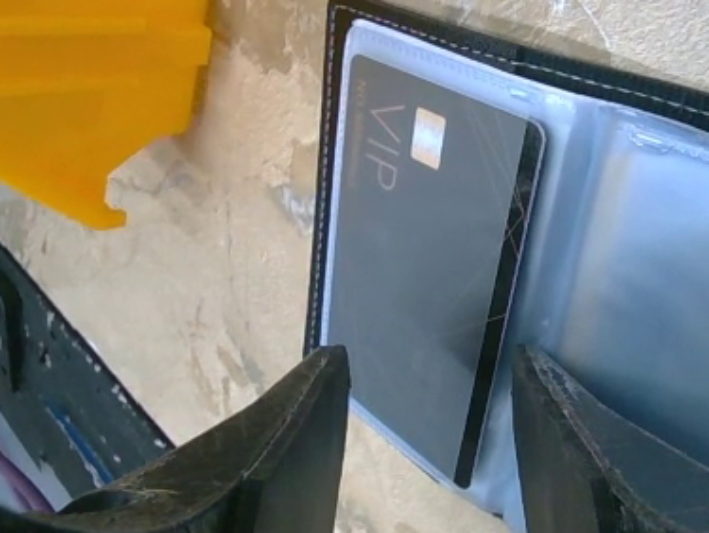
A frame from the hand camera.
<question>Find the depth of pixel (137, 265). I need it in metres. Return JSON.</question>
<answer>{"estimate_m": 0.299}</answer>
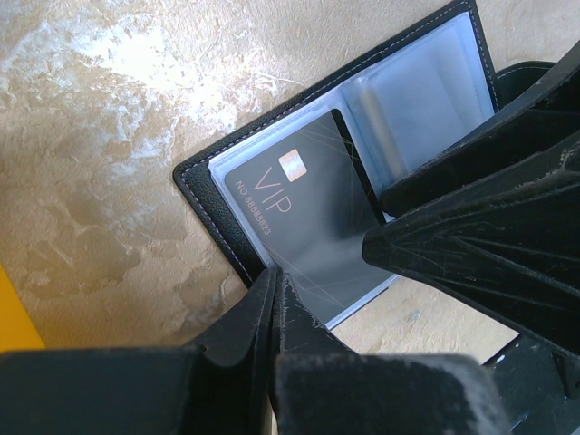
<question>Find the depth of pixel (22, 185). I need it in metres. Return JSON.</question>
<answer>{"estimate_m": 0.113}</answer>
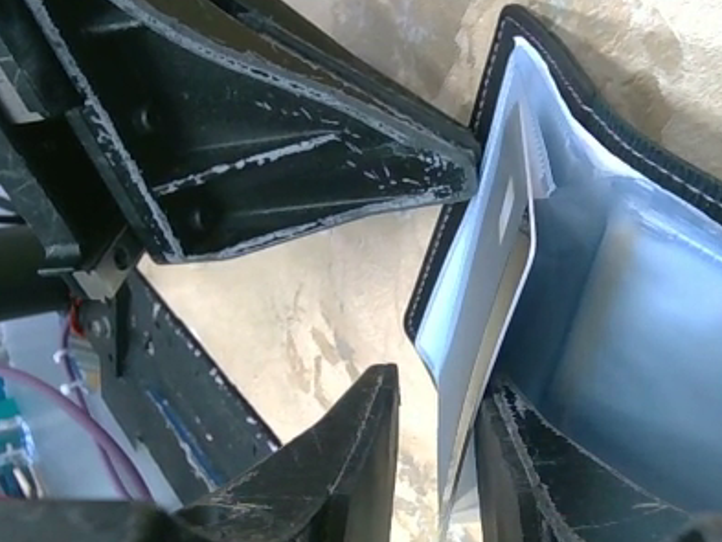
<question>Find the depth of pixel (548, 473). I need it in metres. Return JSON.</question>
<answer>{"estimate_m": 0.085}</answer>
